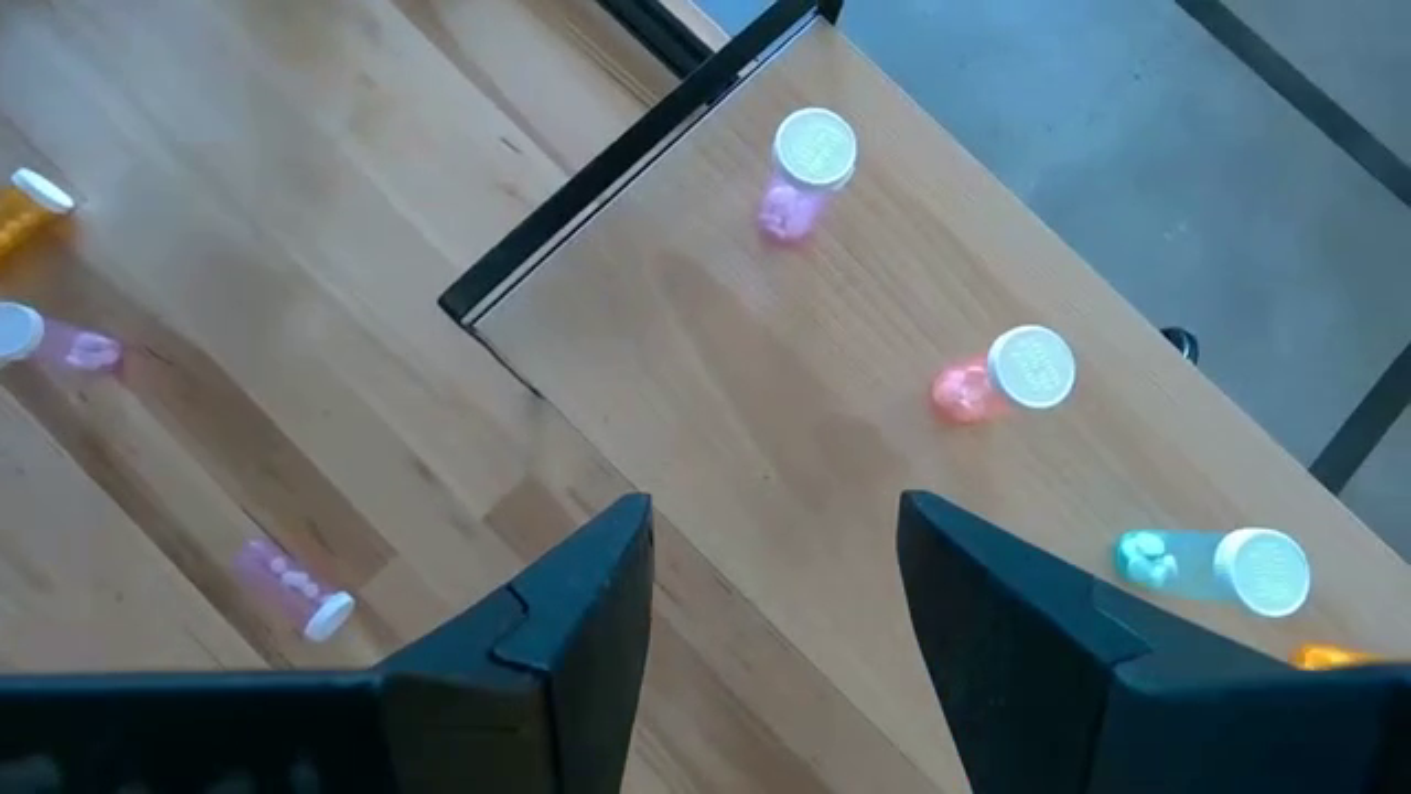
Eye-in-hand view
**Question:** For the pink medicine bottle seen at (816, 142), is its width over 0.04 metres? (Y/N)
**Answer:** N.

**Question:** Find the real distance, not the image one, between the white-capped pink bottle seen at (67, 353) and the pink medicine bottle seen at (816, 142). Measure in m. Use a full sentence.
**Answer:** The segment joining the white-capped pink bottle seen at (67, 353) and the pink medicine bottle seen at (816, 142) has a length of 0.440 metres.

**Question:** Ranking the white-capped pink bottle seen at (67, 353) and the pink medicine bottle seen at (816, 142) by distance from the camera, which comes out farther? Use a full sentence.
**Answer:** In this photo, of the white-capped pink bottle seen at (67, 353) and the pink medicine bottle seen at (816, 142), the more distant one is the white-capped pink bottle.

